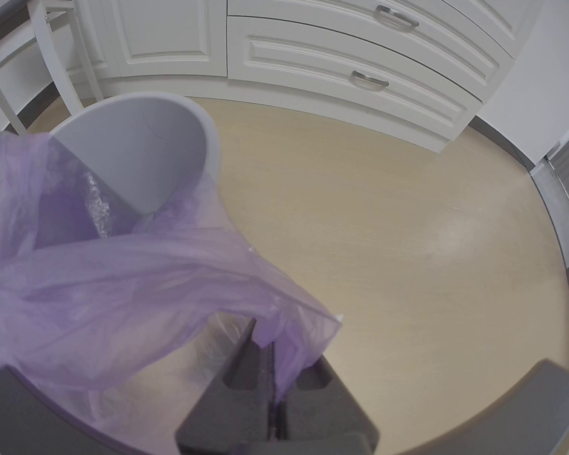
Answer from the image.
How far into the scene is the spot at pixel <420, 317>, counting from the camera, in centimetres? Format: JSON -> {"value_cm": 34.0}
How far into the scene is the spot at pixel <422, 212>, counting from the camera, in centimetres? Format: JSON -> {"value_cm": 46.4}
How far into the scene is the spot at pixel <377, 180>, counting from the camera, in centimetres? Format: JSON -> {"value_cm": 48.2}
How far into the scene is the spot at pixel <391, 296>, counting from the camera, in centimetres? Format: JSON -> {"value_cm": 35.1}
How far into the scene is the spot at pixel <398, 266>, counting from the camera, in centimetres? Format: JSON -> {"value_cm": 38.1}
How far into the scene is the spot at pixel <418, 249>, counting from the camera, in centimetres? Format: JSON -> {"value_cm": 40.9}
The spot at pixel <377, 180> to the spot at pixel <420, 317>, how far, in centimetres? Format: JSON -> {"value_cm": 34.0}
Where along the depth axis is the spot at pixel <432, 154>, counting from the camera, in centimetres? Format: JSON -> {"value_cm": 61.1}
